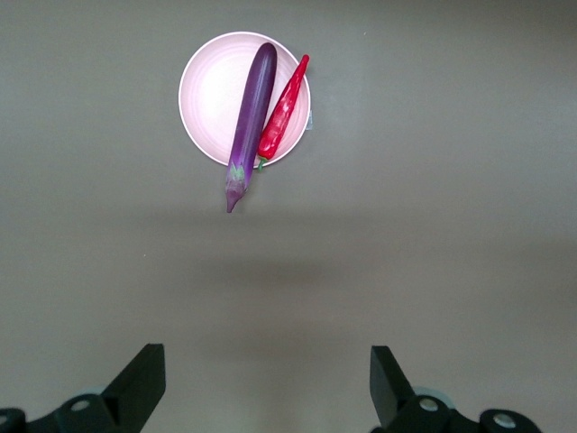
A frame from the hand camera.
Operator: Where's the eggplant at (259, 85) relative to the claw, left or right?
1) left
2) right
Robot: 1
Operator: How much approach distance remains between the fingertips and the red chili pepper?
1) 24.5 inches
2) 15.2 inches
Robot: 2
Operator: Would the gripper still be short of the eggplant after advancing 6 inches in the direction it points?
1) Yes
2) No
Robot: 1
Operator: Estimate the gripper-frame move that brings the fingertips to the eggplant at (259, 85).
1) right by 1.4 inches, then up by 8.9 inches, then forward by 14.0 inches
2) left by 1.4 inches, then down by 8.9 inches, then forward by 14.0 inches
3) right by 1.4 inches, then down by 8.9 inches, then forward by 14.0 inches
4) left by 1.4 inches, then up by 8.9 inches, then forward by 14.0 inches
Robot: 4
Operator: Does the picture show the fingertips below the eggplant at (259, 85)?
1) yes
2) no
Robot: 1
